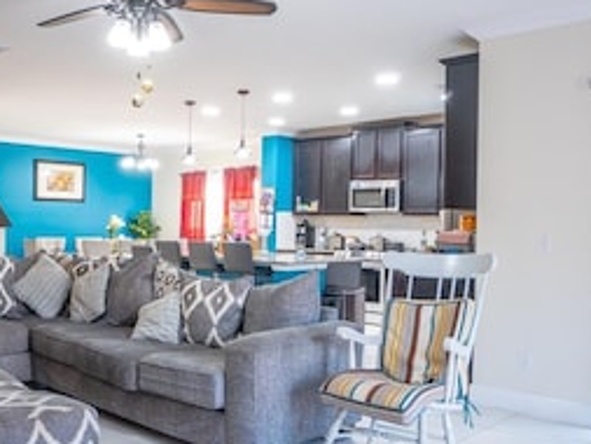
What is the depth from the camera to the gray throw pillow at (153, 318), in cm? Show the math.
Edge pixels: (170, 292), (170, 343)
Actual span across the line of sight ~ 31.0 cm
Span in the image = 343 - 292 = 51 px
Focal length ~ 660 px
Distance = focal length * actual span / span in the image = 660 * 31.0 / 51 = 401.2 cm
